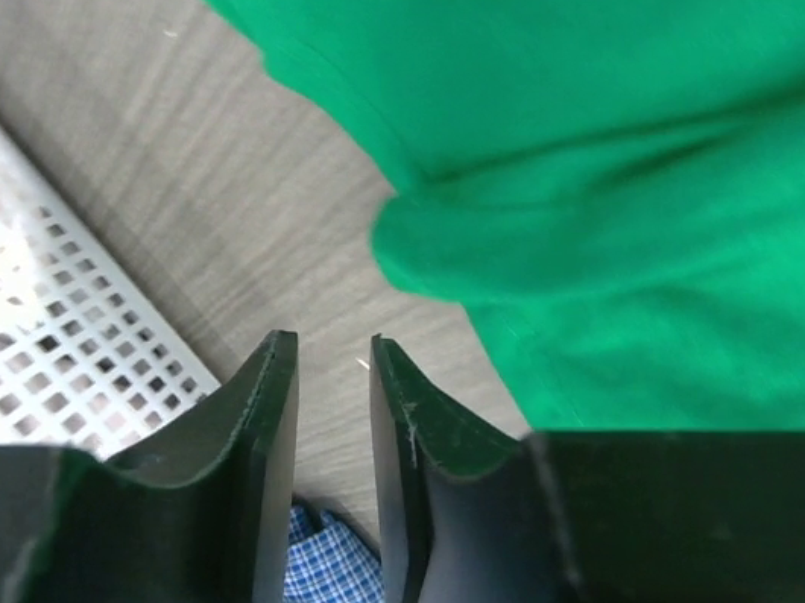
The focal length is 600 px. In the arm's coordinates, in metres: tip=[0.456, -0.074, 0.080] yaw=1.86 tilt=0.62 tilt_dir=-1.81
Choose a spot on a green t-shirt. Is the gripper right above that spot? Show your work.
Green t-shirt: at (585, 87)
Where the gripper would land: (387, 288)
Offset right in the picture ≈ 0.038 m
Offset up in the picture ≈ 0.057 m
Picture right, in the arm's axes = (cos(yaw), sin(yaw)) = (cos(1.86), sin(1.86)) = (-0.285, 0.958)
Picture up, in the arm's axes = (-sin(yaw), cos(yaw)) = (-0.958, -0.285)
Move = offset right × picture right + offset up × picture up = 0.038 × (-0.285, 0.958) + 0.057 × (-0.958, -0.285) = (-0.065, 0.020) m
Goal = tip + move = (0.456, -0.074) + (-0.065, 0.020) = (0.391, -0.054) m
Distance to move = √((-0.065)² + 0.020²) = 0.068 m
Lined up (within 0.02 m)? 0.068 ≥ 0.02, so no
